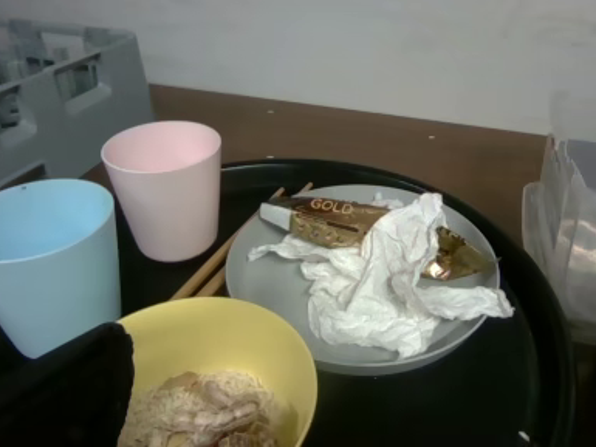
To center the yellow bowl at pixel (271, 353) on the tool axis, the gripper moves 51 millimeters to the left and 126 millimeters down.
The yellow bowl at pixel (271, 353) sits 185 millimeters from the gripper's fingertips.
